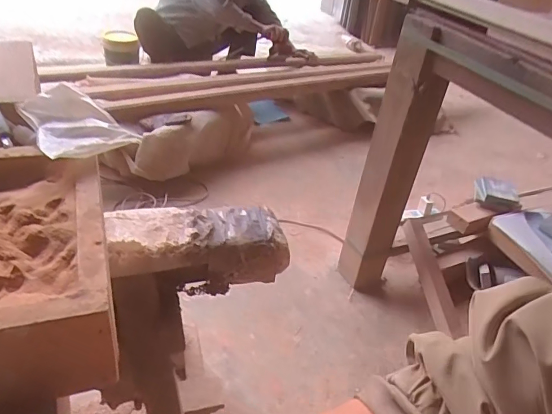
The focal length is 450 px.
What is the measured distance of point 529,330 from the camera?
0.758 ft

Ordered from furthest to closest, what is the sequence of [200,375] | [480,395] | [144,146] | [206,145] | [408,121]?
[206,145], [144,146], [408,121], [200,375], [480,395]

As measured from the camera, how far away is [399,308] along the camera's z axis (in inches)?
49.90

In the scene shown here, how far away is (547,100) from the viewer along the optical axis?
28.76 inches

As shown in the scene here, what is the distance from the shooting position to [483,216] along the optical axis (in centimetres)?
145.5

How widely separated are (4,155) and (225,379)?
31.68 inches

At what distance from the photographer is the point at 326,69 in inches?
88.63

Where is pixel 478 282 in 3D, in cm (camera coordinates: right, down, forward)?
(59.6, 22.4, 132.9)

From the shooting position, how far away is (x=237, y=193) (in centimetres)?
172.0

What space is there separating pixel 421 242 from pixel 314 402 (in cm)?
51.7

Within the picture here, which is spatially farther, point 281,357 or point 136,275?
point 281,357

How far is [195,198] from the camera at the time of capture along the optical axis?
1.547 metres

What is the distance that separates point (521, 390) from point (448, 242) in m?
1.306

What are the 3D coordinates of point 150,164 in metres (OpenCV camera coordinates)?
(-0.416, -0.142, 1.500)

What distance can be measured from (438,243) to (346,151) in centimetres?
86.6

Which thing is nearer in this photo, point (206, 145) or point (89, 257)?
point (89, 257)

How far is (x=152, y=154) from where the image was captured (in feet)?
4.885

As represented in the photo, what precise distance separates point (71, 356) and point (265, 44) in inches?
73.94

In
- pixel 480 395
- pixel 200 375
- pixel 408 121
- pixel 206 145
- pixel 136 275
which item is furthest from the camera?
pixel 206 145

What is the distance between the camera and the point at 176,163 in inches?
62.08

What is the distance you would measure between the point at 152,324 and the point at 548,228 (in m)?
1.286

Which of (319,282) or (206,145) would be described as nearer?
(319,282)

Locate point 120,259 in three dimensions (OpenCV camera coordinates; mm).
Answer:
(-177, 60, 514)
